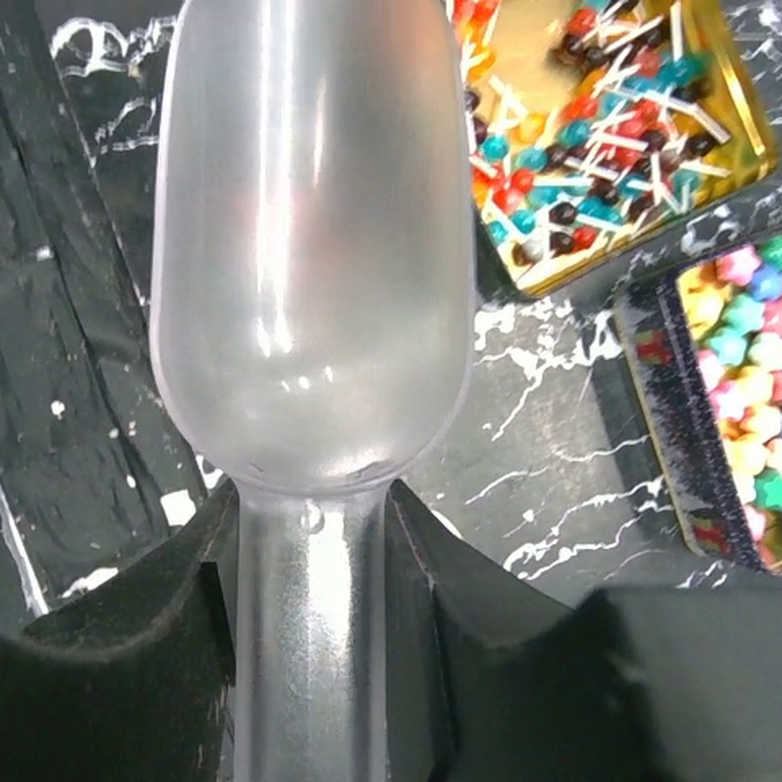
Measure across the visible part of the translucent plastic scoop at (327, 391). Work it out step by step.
Physical size ≈ 4.8 cm
Endpoints: (160, 391), (461, 391)
Apparent size = 461 - 160 = 301 px
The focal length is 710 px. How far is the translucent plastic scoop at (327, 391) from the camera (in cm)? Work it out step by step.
Distance from the camera = focal length * physical size / apparent size = 710 * 4.8 / 301 = 11.3 cm
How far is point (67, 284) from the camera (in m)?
0.360
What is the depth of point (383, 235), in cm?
10.6
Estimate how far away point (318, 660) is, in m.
0.110
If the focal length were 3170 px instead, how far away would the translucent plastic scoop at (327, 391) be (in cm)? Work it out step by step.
Distance from the camera = focal length * physical size / apparent size = 3170 * 4.8 / 301 = 50.6 cm
